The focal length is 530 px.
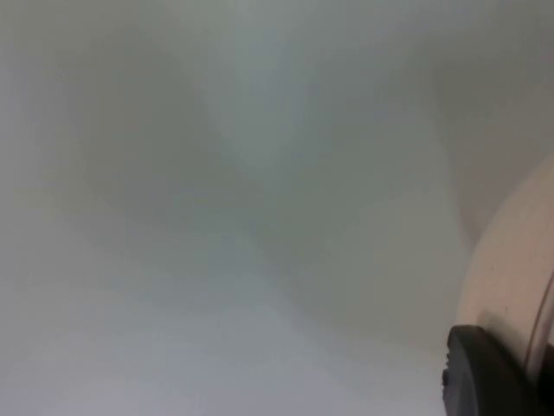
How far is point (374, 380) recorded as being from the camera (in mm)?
224

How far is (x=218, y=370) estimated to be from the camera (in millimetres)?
222

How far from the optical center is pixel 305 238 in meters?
0.216

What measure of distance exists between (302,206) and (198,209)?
42mm

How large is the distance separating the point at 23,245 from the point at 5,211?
0.050 ft

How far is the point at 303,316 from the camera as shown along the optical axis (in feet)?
0.720

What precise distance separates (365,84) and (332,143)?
2.6 cm

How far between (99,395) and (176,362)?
0.113 feet

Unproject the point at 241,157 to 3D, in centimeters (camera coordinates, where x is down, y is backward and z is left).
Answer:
(-2.4, -21.3, 1.5)

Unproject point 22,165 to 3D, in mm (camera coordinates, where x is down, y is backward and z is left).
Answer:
(-20, -211, 102)

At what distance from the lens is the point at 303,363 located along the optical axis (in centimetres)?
22.2

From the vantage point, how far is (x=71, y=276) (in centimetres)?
21.6

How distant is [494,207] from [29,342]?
19.7 cm

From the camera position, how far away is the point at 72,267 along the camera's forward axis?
21.6 cm

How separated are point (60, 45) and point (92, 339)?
0.117 metres

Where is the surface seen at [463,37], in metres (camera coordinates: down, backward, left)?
(-0.070, -0.210, -0.072)

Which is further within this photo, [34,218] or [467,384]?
[34,218]

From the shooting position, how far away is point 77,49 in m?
0.207

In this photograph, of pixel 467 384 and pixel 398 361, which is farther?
pixel 398 361

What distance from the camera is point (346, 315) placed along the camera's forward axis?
219mm

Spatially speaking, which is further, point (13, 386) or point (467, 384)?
point (13, 386)
